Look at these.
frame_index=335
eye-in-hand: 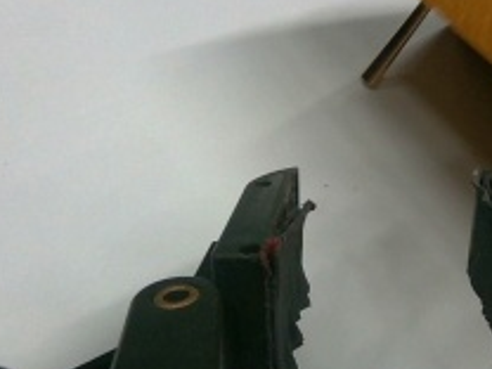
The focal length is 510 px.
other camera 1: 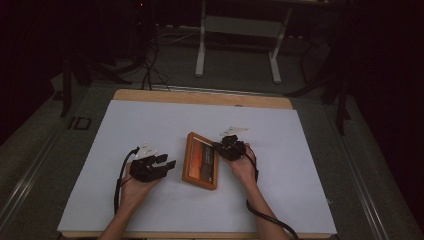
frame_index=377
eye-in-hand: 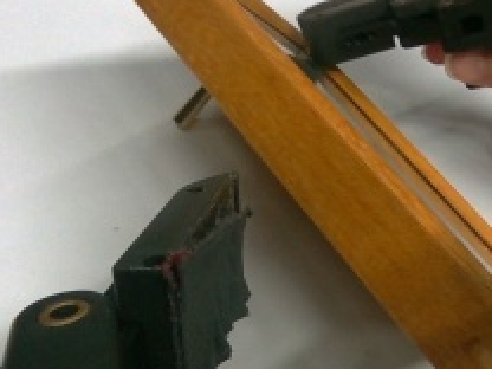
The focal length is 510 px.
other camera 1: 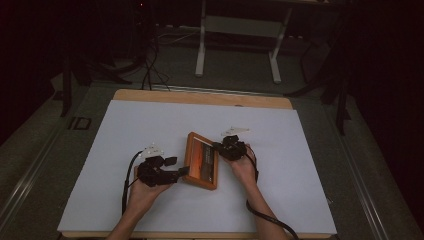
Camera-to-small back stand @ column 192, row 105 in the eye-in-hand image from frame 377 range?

22.7 cm

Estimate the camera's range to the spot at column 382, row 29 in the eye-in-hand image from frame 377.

20.9 cm

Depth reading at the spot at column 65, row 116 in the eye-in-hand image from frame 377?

21.8 cm

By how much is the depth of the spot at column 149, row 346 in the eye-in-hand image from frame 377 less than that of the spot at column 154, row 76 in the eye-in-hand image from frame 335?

12.9 cm

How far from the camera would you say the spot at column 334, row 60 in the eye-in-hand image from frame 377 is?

21.8 cm

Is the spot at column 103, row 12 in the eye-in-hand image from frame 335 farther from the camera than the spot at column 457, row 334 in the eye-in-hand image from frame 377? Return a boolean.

true

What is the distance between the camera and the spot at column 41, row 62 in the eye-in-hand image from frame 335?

20.8 cm

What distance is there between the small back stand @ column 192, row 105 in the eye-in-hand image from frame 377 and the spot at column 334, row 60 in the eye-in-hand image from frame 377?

6.4 cm

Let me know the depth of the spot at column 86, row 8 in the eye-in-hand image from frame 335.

23.1 cm

